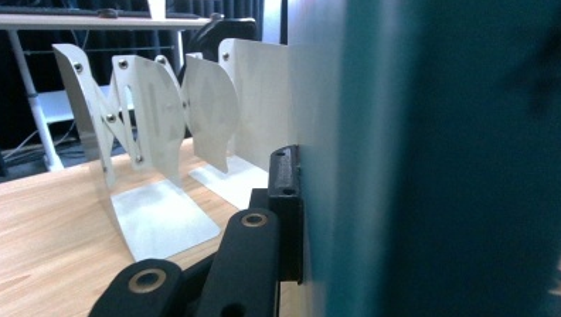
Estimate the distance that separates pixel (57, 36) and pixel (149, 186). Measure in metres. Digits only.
1.70

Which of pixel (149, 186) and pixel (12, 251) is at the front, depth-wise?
pixel (12, 251)

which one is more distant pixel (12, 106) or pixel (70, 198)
pixel (12, 106)

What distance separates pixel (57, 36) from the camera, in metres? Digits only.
1.60

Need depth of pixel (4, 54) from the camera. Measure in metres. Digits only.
1.44

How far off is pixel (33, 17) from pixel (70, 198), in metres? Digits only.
1.20

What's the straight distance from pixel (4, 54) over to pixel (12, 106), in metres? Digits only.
0.25

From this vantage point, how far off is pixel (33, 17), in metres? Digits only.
1.16

